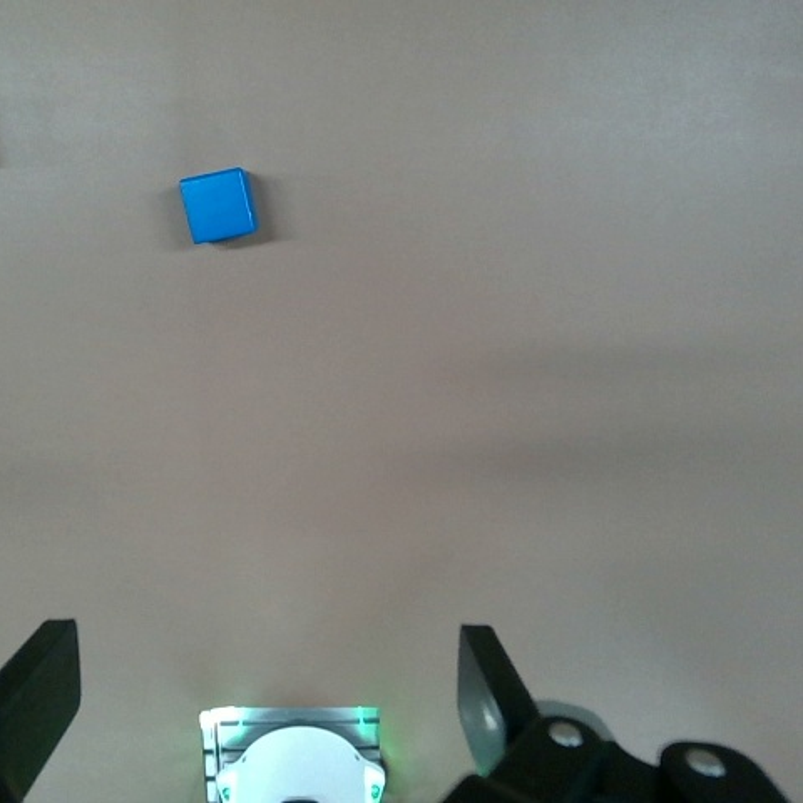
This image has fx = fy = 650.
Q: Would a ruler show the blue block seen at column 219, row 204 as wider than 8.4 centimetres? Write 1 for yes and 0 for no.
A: 0
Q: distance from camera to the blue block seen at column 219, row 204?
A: Roughly 50.2 centimetres.
